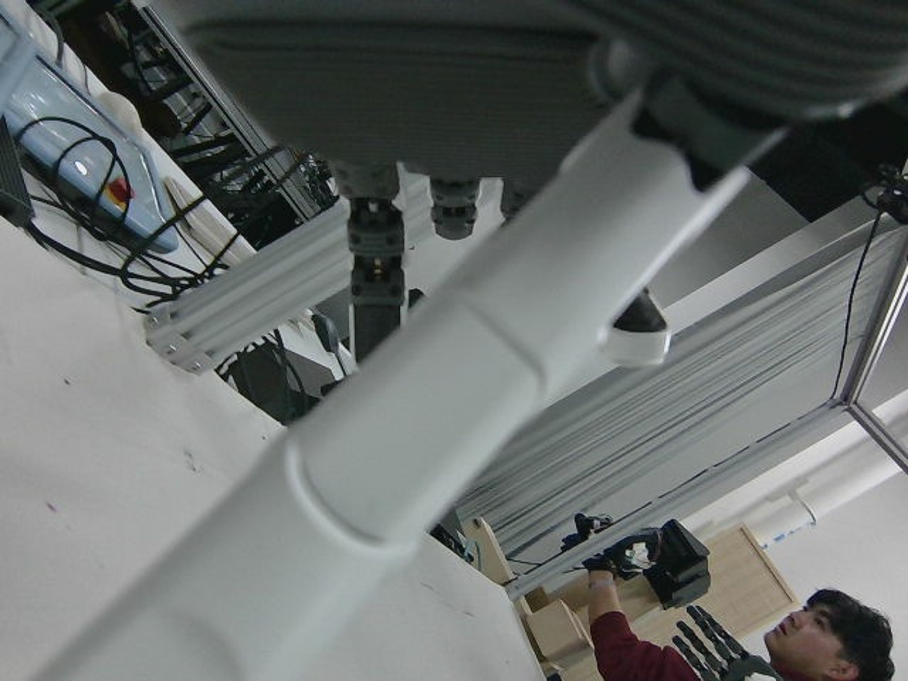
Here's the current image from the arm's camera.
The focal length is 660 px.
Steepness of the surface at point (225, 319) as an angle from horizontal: 88°
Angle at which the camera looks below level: 2°
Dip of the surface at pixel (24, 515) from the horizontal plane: 0°
